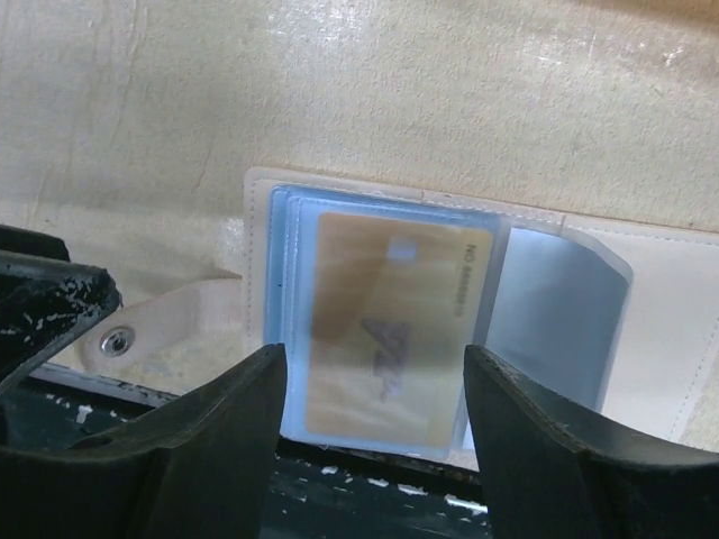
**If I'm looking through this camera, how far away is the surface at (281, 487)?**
8.2 in

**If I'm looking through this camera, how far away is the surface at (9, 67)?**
6.6 in

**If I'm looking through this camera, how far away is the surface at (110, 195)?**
7.0 in

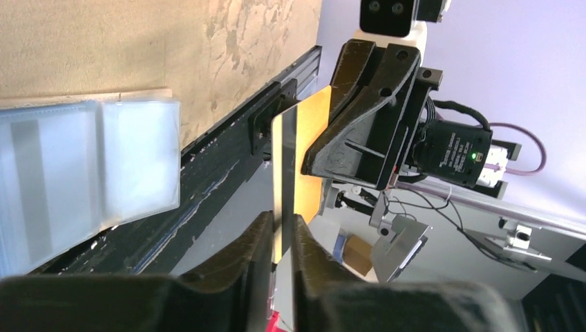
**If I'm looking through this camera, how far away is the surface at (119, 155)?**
8.5 in

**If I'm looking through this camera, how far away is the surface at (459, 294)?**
1.2 in

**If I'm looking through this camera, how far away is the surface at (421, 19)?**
8.6 in

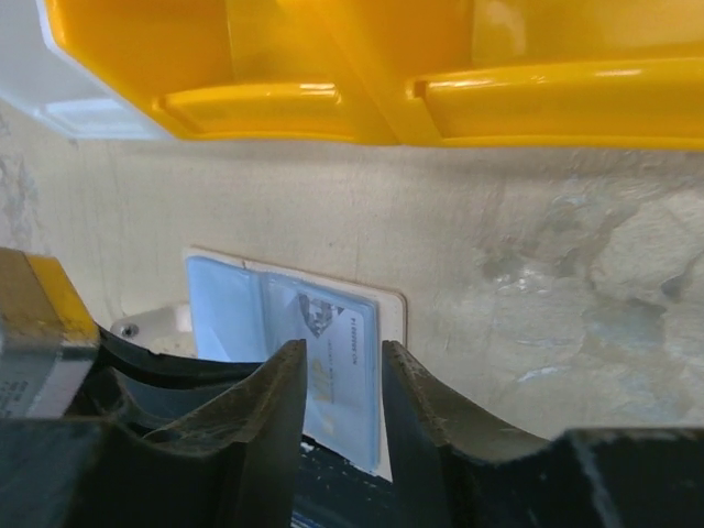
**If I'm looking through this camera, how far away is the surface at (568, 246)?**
6.6 in

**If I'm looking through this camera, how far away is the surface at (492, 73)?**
4.8 in

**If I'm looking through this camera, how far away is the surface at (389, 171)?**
7.9 in

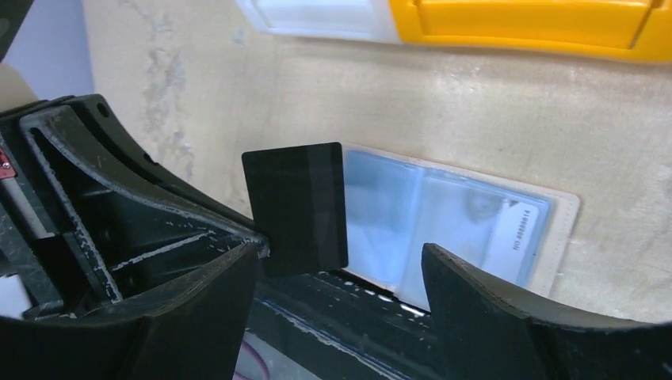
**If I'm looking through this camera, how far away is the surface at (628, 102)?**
6.4 in

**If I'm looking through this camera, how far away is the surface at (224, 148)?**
13.9 in

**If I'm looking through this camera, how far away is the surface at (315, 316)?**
12.5 in

